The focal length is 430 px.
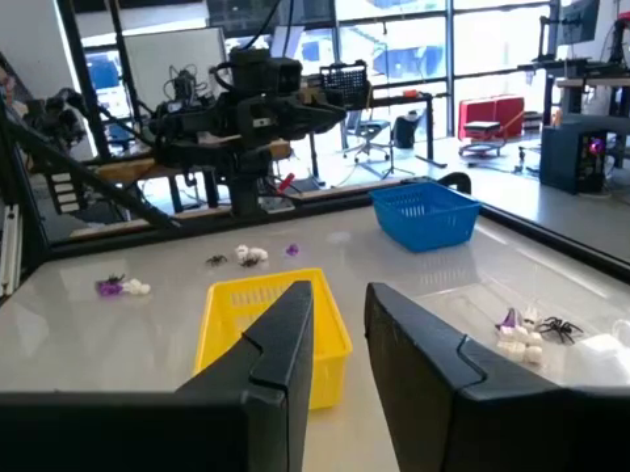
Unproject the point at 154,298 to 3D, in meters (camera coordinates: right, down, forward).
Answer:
(-0.194, 0.075, 0.512)

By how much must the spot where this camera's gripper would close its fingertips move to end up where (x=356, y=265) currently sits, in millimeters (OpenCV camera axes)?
(44, 20, 443)

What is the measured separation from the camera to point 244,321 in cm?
42.8

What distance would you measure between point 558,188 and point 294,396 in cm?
374.1

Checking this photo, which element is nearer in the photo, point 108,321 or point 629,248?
point 108,321

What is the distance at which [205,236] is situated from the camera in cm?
73.3

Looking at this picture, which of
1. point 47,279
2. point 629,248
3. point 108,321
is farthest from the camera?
point 629,248

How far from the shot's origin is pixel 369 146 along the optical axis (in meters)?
3.885

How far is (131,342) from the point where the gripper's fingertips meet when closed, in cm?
37.5

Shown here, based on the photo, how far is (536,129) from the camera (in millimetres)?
4081

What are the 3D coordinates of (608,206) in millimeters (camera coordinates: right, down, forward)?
(1953, -197, 2841)

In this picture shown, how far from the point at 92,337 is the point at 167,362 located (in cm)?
11.0

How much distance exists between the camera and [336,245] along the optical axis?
61.9cm

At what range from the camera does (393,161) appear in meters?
3.670

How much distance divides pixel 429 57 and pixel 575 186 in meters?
1.772

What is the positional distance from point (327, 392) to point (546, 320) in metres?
0.224

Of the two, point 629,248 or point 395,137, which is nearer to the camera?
point 629,248

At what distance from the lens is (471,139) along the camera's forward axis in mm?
4137

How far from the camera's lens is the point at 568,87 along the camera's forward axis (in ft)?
10.171

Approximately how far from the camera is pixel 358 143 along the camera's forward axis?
13.461 feet

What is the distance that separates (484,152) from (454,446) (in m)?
4.428

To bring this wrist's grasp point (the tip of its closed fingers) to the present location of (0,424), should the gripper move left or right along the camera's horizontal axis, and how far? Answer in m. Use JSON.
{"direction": "left", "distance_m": 0.034}

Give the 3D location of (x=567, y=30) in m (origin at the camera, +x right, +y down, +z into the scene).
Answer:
(1.913, -1.554, 3.216)

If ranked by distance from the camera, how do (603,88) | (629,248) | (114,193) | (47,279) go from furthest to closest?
(603,88), (629,248), (114,193), (47,279)

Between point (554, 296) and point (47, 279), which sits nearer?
point (554, 296)

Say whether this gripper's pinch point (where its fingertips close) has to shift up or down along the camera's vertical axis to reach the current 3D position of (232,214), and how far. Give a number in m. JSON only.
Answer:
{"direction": "up", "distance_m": 0.058}

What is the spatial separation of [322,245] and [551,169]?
328.6cm
